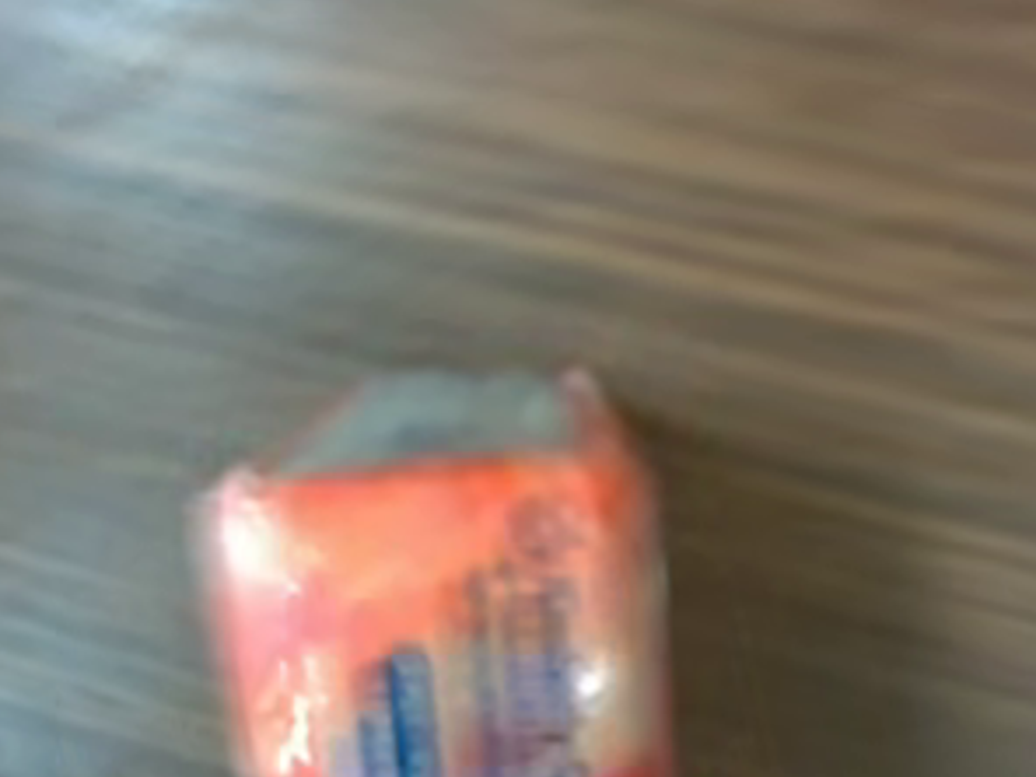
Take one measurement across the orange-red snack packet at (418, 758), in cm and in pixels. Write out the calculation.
Physical size ≈ 2.8 cm
Edge pixels: (242, 768), (668, 745)
Apparent size = √((668 - 242)² + (768 - 745)²) = 427 px
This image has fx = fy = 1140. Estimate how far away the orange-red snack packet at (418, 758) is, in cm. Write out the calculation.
Distance = focal length · physical size / apparent size = 1140 · 2.8 / 427 = 7.5 cm
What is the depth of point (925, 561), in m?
0.111
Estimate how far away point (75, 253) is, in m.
0.121
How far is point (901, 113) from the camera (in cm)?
10.3
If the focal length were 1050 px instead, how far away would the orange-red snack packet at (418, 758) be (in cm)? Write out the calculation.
Distance = focal length · physical size / apparent size = 1050 · 2.8 / 427 = 6.9 cm
